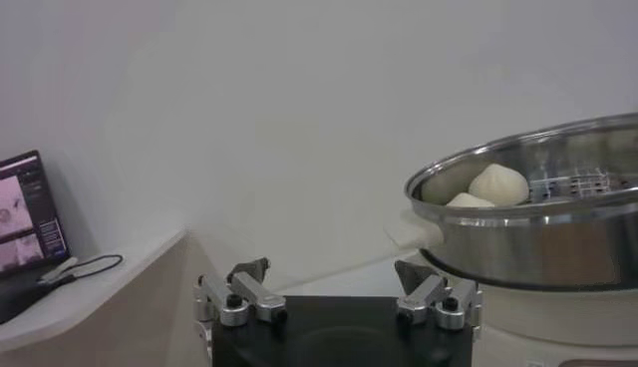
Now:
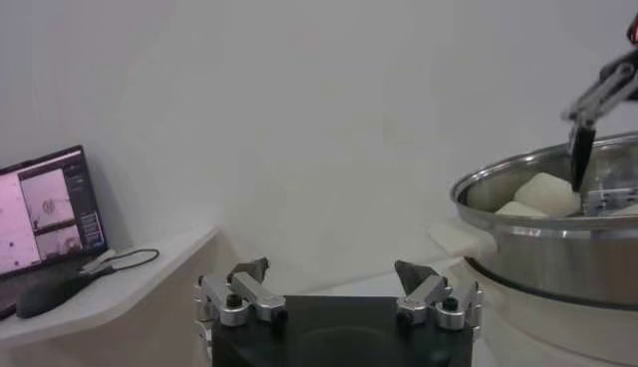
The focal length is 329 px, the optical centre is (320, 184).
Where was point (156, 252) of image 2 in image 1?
[119, 258]
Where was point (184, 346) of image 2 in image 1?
[157, 351]
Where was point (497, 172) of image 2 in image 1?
[451, 165]
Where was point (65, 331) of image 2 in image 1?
[16, 345]
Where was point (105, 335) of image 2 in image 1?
[72, 346]
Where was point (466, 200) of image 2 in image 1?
[419, 195]
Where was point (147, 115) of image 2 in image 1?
[106, 117]
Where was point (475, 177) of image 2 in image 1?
[429, 171]
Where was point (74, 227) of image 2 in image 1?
[33, 236]
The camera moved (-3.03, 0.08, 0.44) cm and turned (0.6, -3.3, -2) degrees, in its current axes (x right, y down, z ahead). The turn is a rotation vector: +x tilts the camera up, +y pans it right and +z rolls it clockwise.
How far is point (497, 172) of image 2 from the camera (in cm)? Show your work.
Match in image 1: (451, 165)
Lens distortion: small
Without the rotation = (451, 165) rotated by (-0.6, 3.3, 2) degrees = (474, 173)
Disparity in x = 474 - 497 = -23 px
Pixels from centre = 474 - 320 = 154 px
Depth = (focal length * move right - pixels from centre * move ahead) / disparity = (329 * (-3.03) - 154 * 0.44) / (-23) = (-996.87 - 67.76) / (-23) = -1064.63 / (-23) = 46.3 cm
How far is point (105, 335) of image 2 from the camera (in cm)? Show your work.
Match in image 1: (72, 346)
Lens distortion: small
Without the rotation = (72, 346) rotated by (-0.6, 3.3, 2) degrees = (94, 335)
Disparity in x = 94 - 105 = -11 px
Pixels from centre = 94 - 320 = -226 px
Depth = (focal length * move right - pixels from centre * move ahead) / disparity = (329 * (-3.03) - (-226) * 0.44) / (-11) = (-996.87 - (-99.44)) / (-11) = -897.43 / (-11) = 81.6 cm
